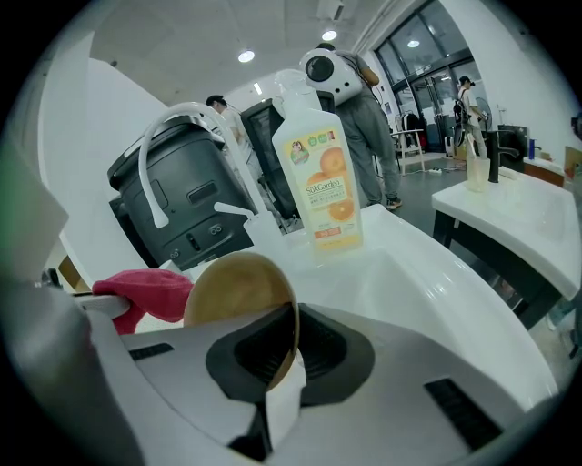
point 204,275/point 376,307 farther from lens	point 376,307
point 400,268/point 230,314 farther from lens	point 400,268
point 274,138/point 392,235 farther from lens	point 392,235
3D dist point 400,268 to point 376,307	3.3 inches
sensor-to-point 320,194 distance	7.5 inches
distance from point 230,314 to point 320,194	7.4 inches
